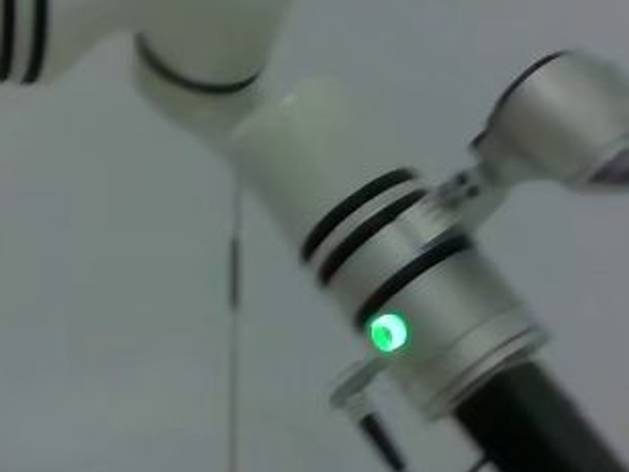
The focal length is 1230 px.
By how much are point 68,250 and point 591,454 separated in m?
0.392

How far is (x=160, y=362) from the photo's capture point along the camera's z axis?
77.3 cm

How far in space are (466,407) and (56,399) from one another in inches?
14.21

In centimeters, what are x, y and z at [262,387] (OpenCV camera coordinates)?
(-3.3, 9.7, 78.8)

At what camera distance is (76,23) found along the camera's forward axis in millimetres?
476

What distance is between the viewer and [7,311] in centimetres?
75.0

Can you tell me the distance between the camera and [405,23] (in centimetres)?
78.1

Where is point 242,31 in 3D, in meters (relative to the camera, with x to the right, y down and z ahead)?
(-0.030, -0.082, 0.507)

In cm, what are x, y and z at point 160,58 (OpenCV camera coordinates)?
(-6.4, -7.3, 51.4)

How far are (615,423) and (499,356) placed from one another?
0.397 meters

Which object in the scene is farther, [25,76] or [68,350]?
[68,350]

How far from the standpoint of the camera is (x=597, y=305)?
0.830m

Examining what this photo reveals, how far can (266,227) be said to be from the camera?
0.776 m

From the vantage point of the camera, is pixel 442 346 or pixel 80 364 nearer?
pixel 442 346

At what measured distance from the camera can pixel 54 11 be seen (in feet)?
1.533

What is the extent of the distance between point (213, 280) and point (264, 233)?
43mm

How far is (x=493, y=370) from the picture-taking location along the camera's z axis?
47.3 centimetres

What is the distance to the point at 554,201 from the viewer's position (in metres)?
0.816

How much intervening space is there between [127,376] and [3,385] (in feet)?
0.256

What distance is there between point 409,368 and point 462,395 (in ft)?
0.079

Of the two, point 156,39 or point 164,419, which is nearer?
point 156,39
